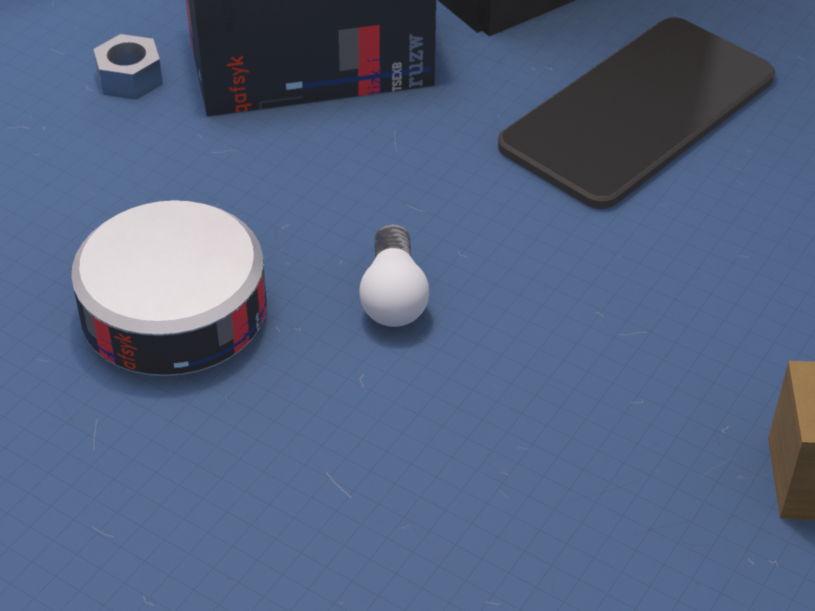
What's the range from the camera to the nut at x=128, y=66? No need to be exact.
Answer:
821mm
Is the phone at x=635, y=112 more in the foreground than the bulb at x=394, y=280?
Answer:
Nope
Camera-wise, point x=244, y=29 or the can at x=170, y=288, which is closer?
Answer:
The can at x=170, y=288
